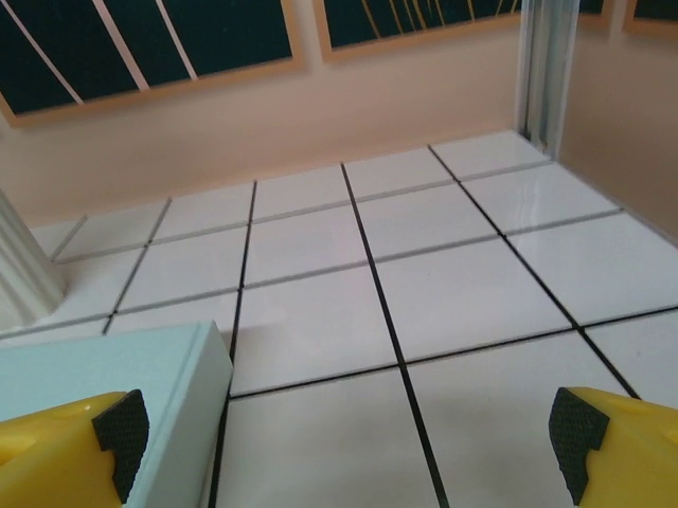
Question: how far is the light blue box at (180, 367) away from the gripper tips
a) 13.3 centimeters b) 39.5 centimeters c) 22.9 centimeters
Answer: a)

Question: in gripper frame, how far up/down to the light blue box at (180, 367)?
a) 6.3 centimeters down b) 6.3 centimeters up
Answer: a)

